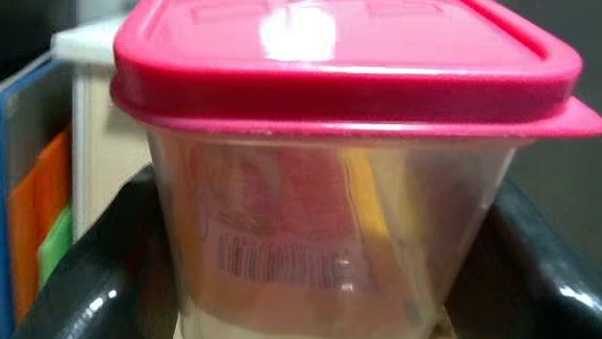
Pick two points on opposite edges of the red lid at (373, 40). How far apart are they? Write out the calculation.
True size ~ 6.5 cm
Edge pixels: (118, 35), (567, 45)
Size in pixels = sqrt((567 - 118)**2 + (45 - 35)**2) = 449 px
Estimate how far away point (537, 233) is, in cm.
6.2
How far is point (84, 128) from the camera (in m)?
0.658
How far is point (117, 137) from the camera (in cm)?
67.1
